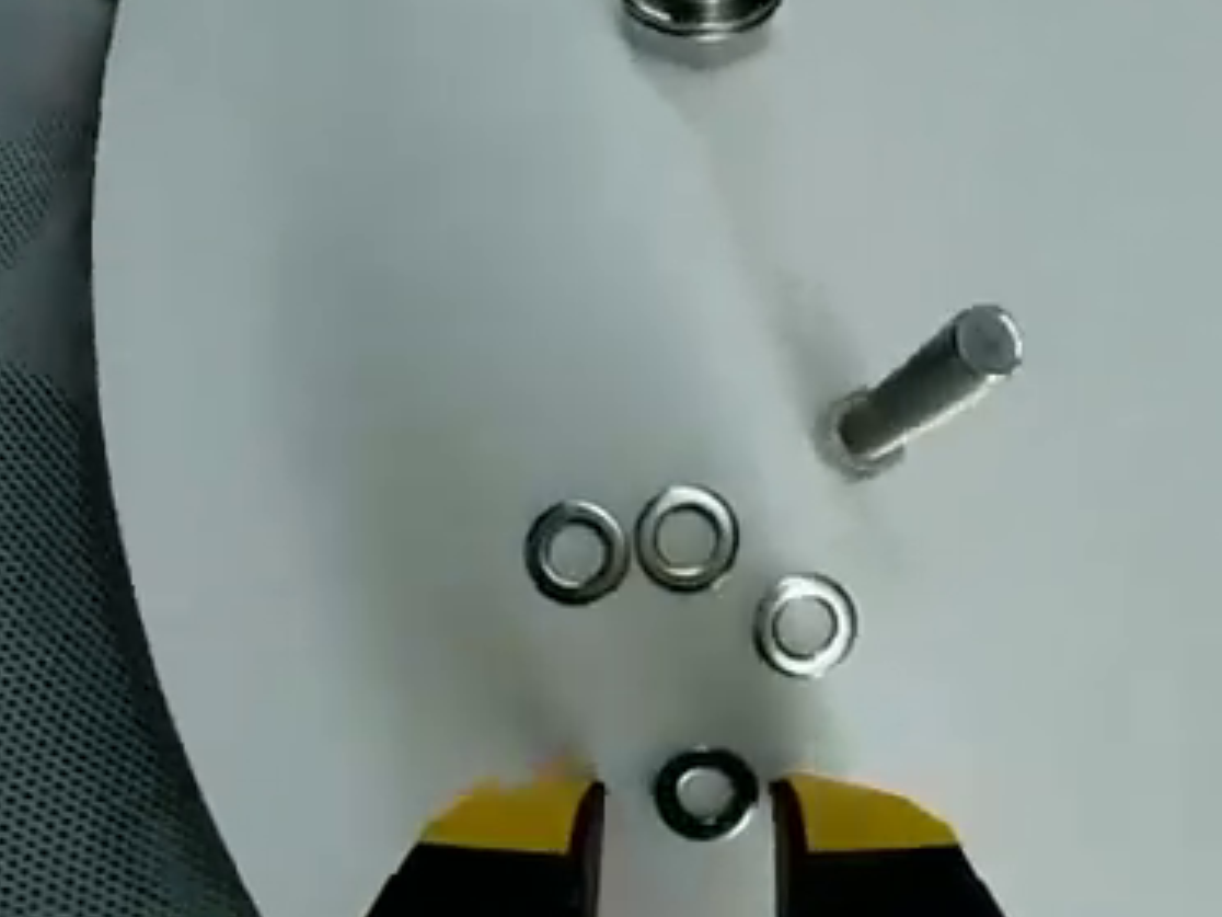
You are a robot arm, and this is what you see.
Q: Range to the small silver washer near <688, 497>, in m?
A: 0.130 meters
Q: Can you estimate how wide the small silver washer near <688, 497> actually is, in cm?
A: 1.9 centimeters
